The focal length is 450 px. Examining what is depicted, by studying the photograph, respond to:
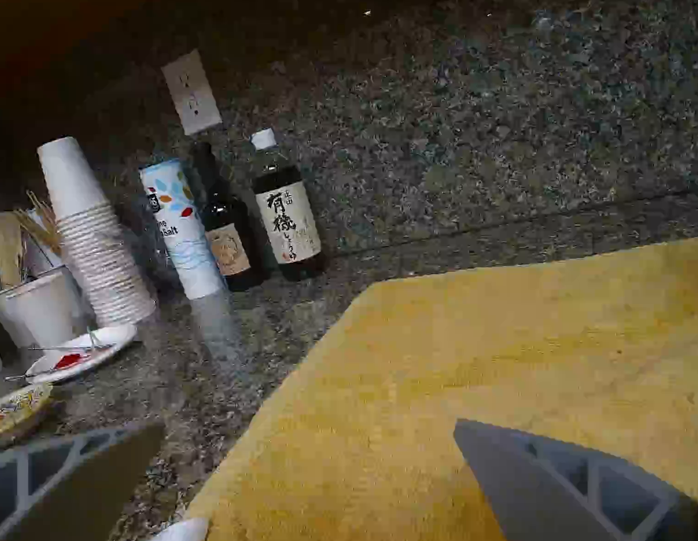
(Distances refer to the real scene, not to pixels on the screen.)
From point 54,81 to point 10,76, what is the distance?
81 mm

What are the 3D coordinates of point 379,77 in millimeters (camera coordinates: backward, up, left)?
(-591, 253, -43)

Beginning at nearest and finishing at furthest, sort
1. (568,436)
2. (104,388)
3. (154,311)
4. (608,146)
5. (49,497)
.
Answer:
(49,497) → (568,436) → (104,388) → (608,146) → (154,311)

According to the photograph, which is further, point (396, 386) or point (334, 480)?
point (396, 386)

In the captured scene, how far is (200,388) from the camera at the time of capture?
38.0 cm

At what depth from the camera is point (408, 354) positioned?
0.336 metres

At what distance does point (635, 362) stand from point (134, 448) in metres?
0.275

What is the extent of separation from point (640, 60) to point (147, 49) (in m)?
0.673

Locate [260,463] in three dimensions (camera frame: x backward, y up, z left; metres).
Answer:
(-0.256, -0.116, 0.052)

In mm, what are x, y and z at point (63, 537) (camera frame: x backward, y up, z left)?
(-66, -47, 50)

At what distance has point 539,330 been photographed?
1.060 feet

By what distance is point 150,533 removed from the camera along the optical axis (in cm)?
22.2

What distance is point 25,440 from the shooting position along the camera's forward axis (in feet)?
1.192

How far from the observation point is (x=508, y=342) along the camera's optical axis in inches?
12.58

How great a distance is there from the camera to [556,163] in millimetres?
577

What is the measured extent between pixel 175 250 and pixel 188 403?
14.30 inches

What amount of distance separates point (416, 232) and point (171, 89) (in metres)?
0.429

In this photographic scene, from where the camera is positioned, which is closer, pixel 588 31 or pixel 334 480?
pixel 334 480

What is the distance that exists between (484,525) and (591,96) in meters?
0.538

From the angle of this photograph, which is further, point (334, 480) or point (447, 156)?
point (447, 156)

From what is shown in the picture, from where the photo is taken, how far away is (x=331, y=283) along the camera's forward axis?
573mm

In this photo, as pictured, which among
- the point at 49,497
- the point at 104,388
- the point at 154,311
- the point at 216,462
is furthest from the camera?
the point at 154,311

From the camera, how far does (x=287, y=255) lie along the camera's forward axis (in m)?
0.609
